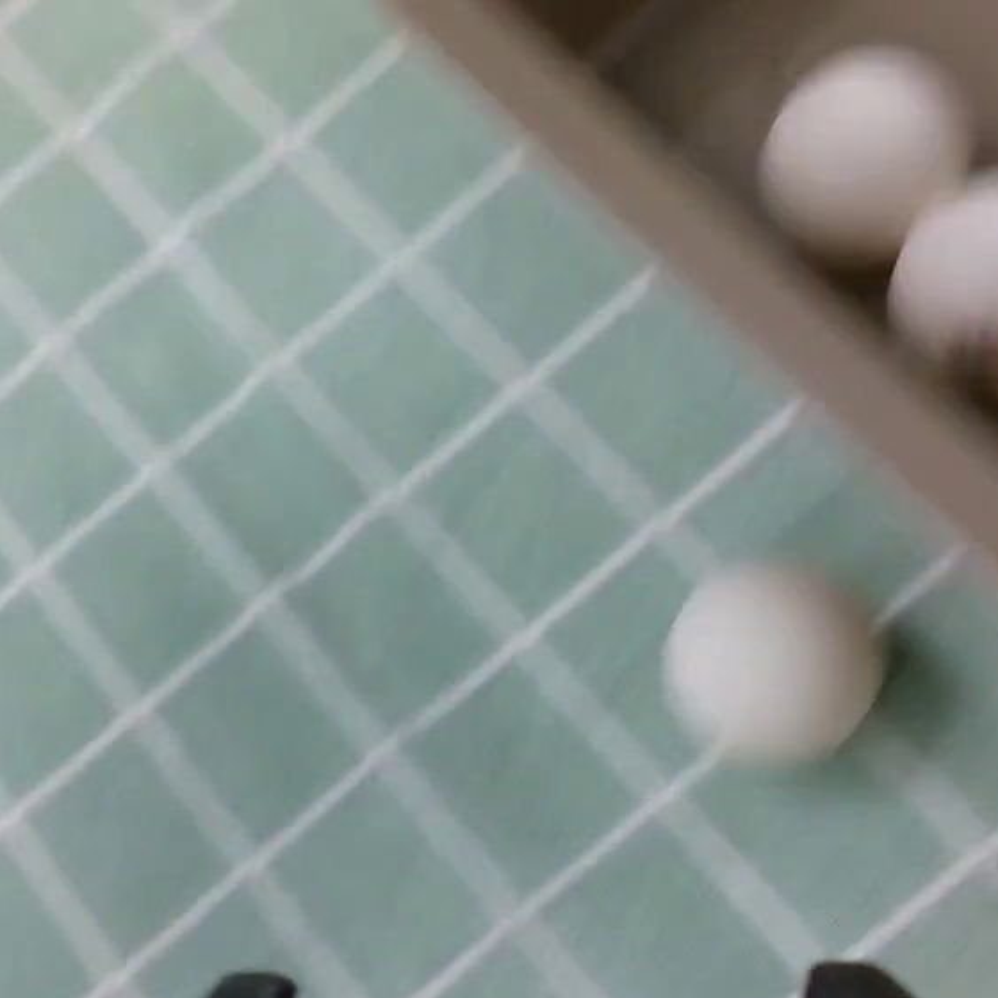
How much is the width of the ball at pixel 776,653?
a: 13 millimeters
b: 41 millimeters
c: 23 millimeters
b: 41 millimeters
